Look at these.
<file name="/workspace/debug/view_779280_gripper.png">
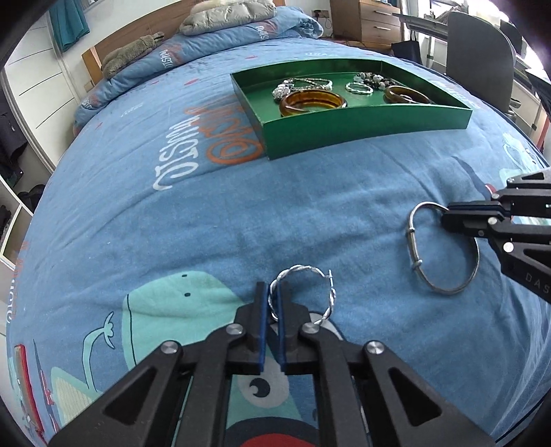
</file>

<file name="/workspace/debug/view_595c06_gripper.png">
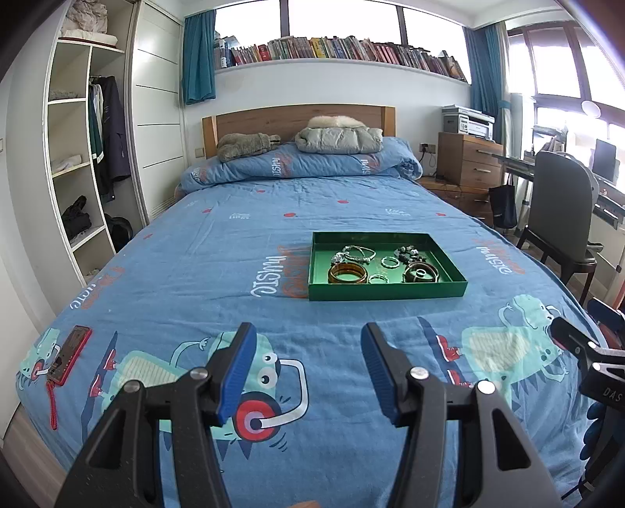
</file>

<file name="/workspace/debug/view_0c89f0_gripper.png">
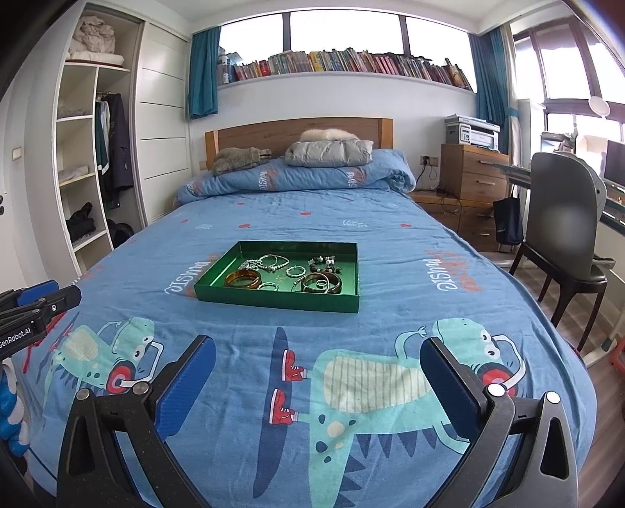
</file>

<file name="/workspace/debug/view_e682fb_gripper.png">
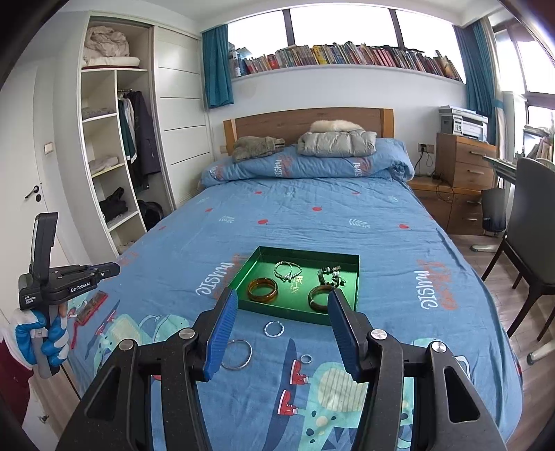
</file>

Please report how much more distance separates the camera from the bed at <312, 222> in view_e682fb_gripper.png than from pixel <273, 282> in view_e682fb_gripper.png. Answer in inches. 12.1
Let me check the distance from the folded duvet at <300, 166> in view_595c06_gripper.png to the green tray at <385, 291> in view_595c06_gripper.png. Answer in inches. 45.6
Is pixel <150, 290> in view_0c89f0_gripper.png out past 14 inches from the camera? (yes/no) yes
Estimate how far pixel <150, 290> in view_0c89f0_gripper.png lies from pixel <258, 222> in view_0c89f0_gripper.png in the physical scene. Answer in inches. 18.9
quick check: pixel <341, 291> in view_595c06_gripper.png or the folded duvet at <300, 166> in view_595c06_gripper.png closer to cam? pixel <341, 291> in view_595c06_gripper.png
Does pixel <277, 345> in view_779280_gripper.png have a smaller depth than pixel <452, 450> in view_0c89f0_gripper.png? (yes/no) yes
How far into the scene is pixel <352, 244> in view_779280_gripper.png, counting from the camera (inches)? 4.8
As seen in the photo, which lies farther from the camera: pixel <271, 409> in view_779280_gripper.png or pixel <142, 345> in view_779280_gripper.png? pixel <142, 345> in view_779280_gripper.png
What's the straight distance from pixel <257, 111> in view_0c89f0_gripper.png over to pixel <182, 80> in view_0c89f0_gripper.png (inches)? 33.4
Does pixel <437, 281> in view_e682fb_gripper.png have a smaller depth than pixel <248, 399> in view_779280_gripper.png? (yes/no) no
